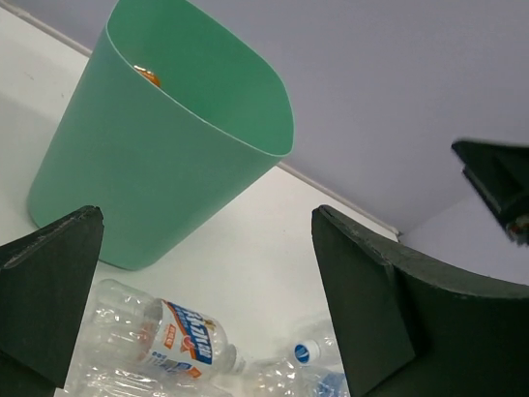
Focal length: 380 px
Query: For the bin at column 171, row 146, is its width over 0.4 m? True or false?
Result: false
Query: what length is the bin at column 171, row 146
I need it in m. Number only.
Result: 0.319
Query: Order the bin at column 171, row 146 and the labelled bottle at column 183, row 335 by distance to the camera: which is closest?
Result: bin
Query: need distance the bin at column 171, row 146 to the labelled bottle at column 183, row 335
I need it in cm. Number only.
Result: 20.7
